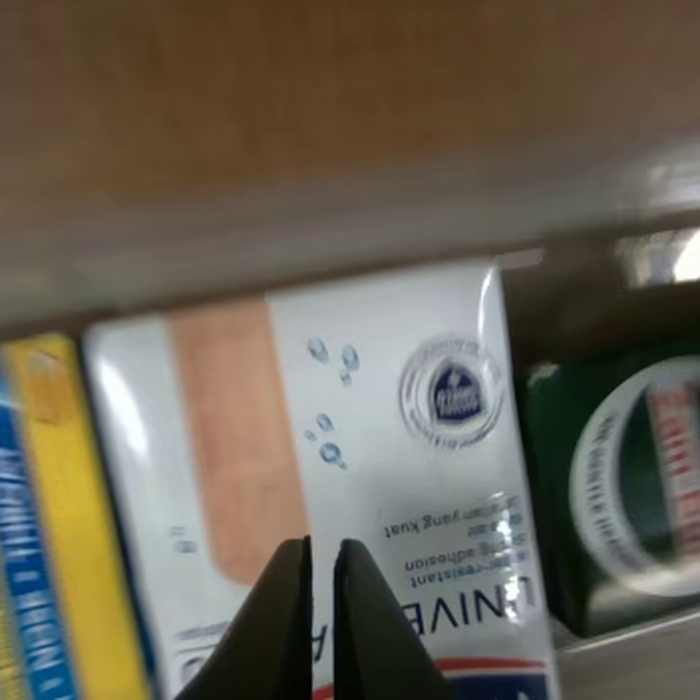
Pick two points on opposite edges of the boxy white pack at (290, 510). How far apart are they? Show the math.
True span ≈ 7.8 cm
Edges: (128, 534), (523, 477)
Span in the image = sqrt((523 - 128)^2 + (534 - 477)^2) = 399 px
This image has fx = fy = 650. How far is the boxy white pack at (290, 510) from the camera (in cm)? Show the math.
Depth = focal length * true span / span in the image = 650 * 7.8 / 399 = 12.7 cm
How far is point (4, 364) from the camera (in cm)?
12.3
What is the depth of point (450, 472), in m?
0.127
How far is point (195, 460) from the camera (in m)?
0.121
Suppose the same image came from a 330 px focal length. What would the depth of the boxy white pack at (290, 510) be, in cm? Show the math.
Depth = focal length * true span / span in the image = 330 * 7.8 / 399 = 6.5 cm
